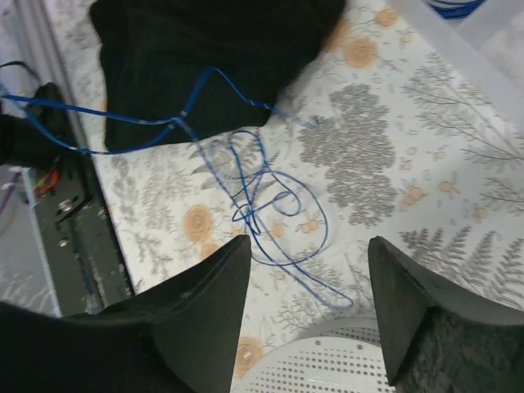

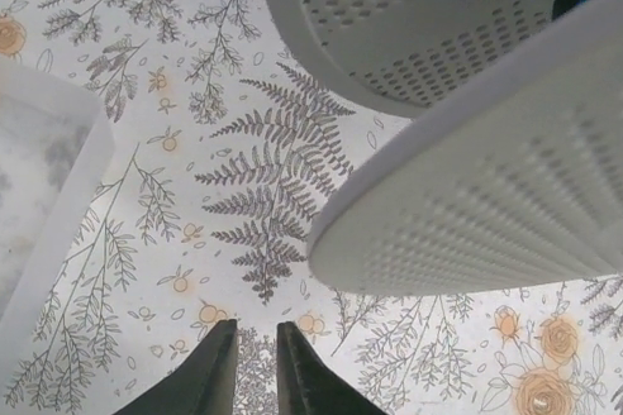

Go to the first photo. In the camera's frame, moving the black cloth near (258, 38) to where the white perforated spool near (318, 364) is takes 0.057 m to the right, 0.273 m down and 0.101 m back.
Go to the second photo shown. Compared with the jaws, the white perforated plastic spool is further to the right in the image.
